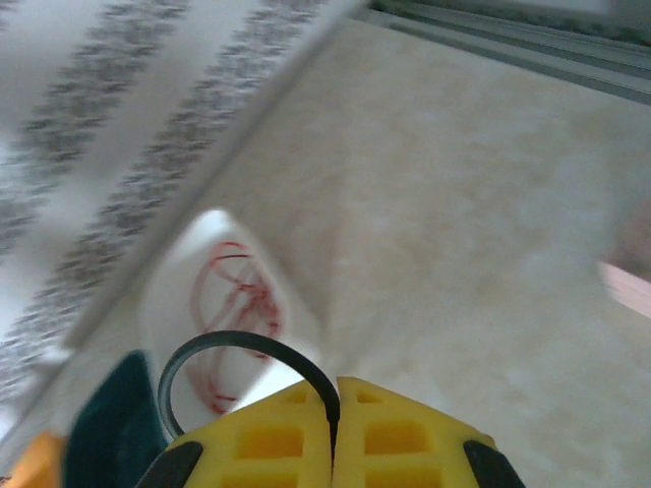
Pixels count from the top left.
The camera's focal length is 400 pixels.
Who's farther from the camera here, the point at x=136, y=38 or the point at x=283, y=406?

the point at x=136, y=38

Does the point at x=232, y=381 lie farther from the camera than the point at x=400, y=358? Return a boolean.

true

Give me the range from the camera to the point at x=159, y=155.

approx. 0.593 meters

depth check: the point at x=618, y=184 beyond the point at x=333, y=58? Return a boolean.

false

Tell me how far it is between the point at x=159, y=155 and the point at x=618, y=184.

approx. 0.560 meters

